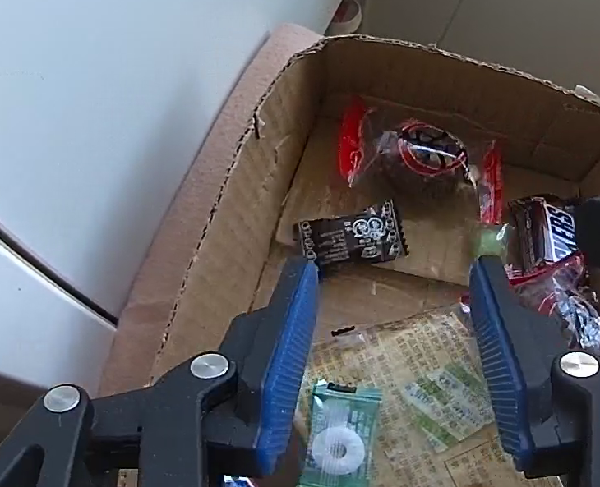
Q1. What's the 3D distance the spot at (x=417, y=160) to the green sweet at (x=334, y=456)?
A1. roughly 133 mm

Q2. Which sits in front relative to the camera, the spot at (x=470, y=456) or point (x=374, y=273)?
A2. the spot at (x=470, y=456)

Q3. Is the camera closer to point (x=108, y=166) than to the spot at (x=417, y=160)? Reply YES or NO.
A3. YES

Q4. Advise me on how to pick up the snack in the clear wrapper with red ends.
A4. Grip it gently so that the snack inside doesn't get crushed.

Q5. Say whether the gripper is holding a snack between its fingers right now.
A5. No, it isn't holding one.

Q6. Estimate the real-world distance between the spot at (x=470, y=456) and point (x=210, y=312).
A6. roughly 110 mm

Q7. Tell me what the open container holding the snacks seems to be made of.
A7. It seems to be made of corrugated cardboard.

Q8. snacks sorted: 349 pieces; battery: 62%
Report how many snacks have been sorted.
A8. 349 pieces have been sorted.

